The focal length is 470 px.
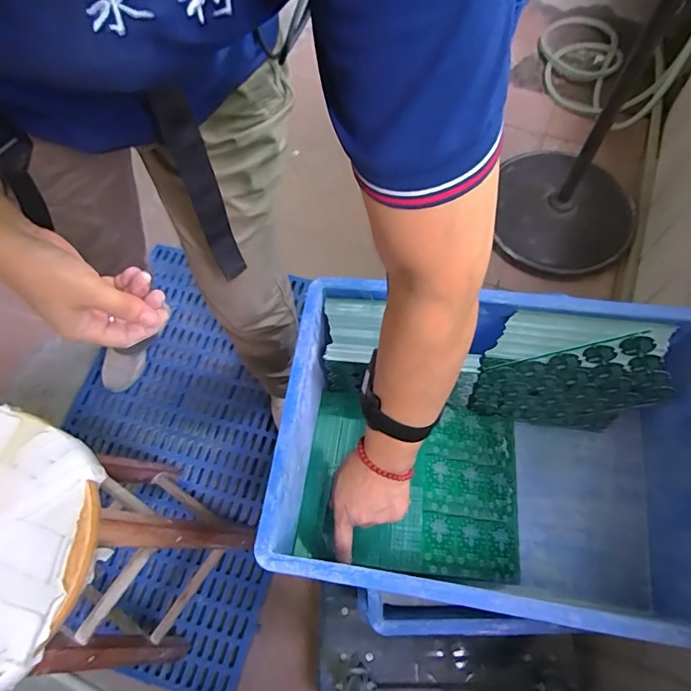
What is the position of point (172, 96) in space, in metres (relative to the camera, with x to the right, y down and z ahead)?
(-0.139, -0.200, 0.412)

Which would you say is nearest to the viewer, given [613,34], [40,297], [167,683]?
[40,297]

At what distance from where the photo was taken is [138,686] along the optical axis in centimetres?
91.6

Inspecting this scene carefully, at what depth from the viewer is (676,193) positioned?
1.282 m

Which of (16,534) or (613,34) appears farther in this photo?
(613,34)

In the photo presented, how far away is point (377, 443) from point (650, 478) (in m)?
0.398

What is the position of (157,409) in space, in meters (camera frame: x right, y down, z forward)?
(-0.457, 0.164, 1.158)

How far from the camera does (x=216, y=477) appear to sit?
1074mm

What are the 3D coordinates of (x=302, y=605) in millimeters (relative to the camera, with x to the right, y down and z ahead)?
(-92, 573, 977)

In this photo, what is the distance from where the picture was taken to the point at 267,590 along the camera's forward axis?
0.984 meters

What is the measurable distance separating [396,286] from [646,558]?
496mm

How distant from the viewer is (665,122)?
1592 mm

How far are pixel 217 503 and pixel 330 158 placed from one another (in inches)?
39.77

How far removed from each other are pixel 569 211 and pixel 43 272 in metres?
1.366

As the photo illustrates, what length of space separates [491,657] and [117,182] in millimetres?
1000

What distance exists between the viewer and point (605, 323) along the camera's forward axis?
543mm

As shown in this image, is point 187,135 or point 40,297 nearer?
point 40,297

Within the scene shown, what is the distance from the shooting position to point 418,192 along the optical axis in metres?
0.266

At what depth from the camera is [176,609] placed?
821mm

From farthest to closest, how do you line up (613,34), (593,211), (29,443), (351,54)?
1. (613,34)
2. (593,211)
3. (29,443)
4. (351,54)

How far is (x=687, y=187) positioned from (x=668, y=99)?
2.045 feet

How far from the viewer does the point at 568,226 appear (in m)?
1.355

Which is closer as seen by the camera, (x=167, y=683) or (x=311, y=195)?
(x=167, y=683)
